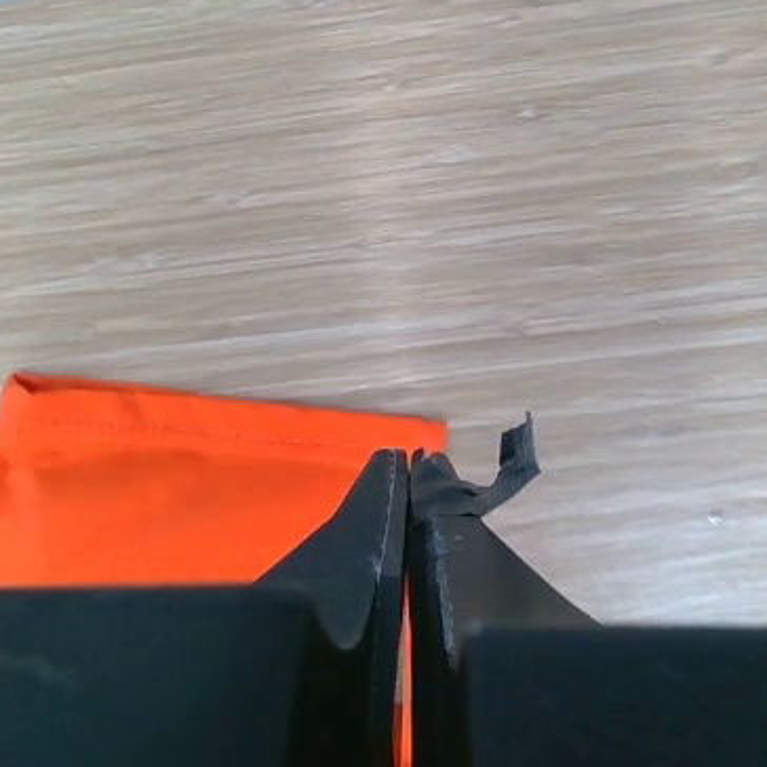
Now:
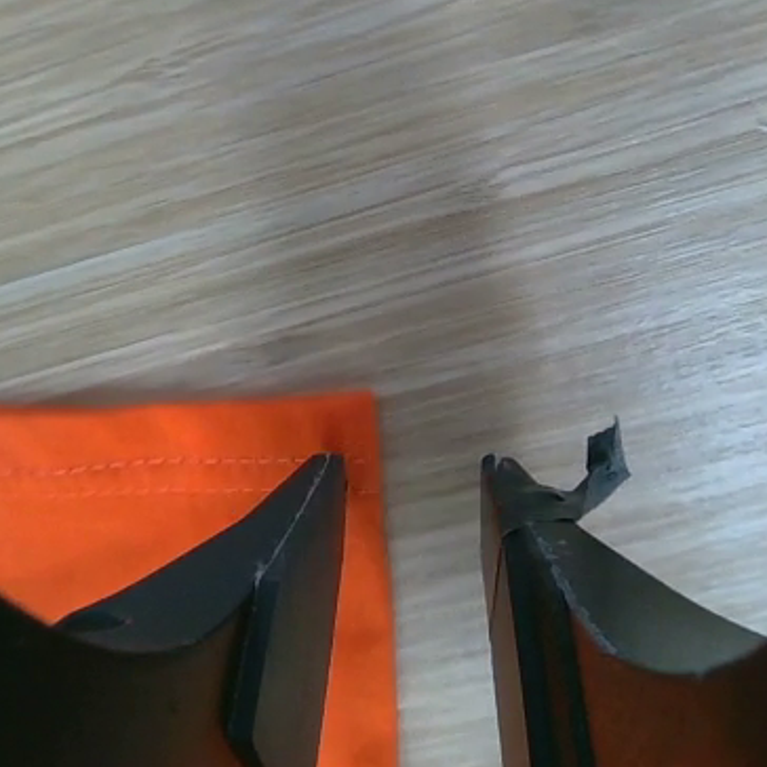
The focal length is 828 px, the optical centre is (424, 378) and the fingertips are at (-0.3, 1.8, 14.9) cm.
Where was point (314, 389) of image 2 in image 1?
[413, 417]
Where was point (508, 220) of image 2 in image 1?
[527, 345]
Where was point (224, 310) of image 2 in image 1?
[373, 368]
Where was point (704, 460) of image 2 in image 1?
[616, 490]
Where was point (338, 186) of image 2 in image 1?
[444, 315]
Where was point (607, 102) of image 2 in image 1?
[585, 296]
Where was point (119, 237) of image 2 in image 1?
[325, 321]
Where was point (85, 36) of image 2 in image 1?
[333, 223]
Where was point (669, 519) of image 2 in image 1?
[596, 522]
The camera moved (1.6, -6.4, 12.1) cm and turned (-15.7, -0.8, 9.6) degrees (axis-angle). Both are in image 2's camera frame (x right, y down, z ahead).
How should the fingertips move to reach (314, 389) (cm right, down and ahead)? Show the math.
Match in image 1: (413, 417)
Lens distortion: small
Without the rotation = (413, 417) rotated by (15.7, 0.8, -9.6) degrees = (412, 188)
Shift in y = 188 − 389 = -201 px
Pixels from centre = 188 − 378 = -190 px
Depth = (focal length × move down − pixels from centre × move ahead) ÷ shift = (828 × (-6.4) − (-190) × 12.1) ÷ (-201) = (-5299.2 − (-2299)) ÷ (-201) = -3000.2 ÷ (-201) = 14.9 cm
Right of the camera = (x − centre x) × depth ÷ focal length = (314 − 424) × 14.9 ÷ 828 = -2.0 cm
Down from the camera = (y − centre y) × depth ÷ focal length = (389 − 378) × 14.9 ÷ 828 = 0.2 cm
From the fingertips = (right, down, depth) − fingertips = (-2.0, 0.2, 14.9) − (-0.3, 1.8, 14.9) = (-1.7, -1.6, 0.0) cm
Would the fingertips close on that exact spot? maybe
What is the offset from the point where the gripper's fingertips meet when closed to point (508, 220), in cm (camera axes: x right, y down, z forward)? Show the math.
Match in image 1: (527, 345)
Lens distortion: small
Without the rotation = (527, 345) rotated by (15.7, 0.8, -9.6) degrees = (517, 91)
Shift in y = 91 − 220 = -129 px
Pixels from centre = 91 − 378 = -287 px
Depth = (focal length × move down − pixels from centre × move ahead) ÷ shift = (828 × (-6.4) − (-287) × 12.1) ÷ (-129) = (-5299.2 − (-3472.7)) ÷ (-129) = -1826.5 ÷ (-129) = 14.2 cm
Right of the camera = (x − centre x) × depth ÷ focal length = (508 − 424) × 14.2 ÷ 828 = 1.4 cm
Down from the camera = (y − centre y) × depth ÷ focal length = (220 − 378) × 14.2 ÷ 828 = -2.7 cm
From the fingertips = (right, down, depth) − fingertips = (1.4, -2.7, 14.2) − (-0.3, 1.8, 14.9) = (1.7, -4.5, -0.7) cm
Would the fingertips close on that exact spot? no
